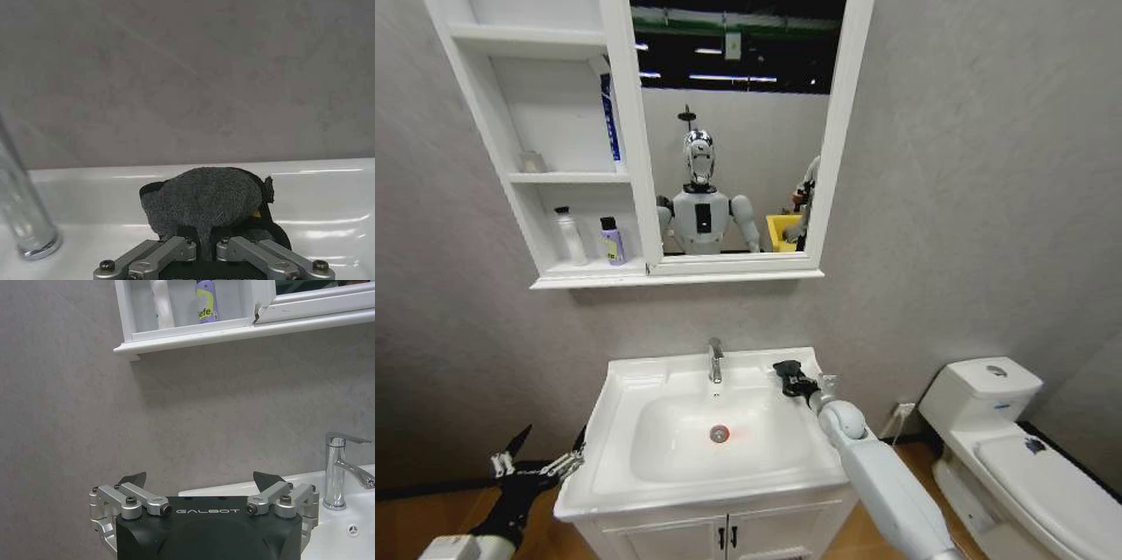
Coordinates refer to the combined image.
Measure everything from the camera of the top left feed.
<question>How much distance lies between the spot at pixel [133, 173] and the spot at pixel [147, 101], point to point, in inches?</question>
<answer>3.4 in</answer>
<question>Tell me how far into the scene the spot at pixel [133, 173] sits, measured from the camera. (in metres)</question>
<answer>0.365 m</answer>
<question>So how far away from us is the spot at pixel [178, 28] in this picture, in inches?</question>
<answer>12.1 in</answer>
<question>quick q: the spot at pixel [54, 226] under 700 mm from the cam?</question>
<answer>Yes</answer>
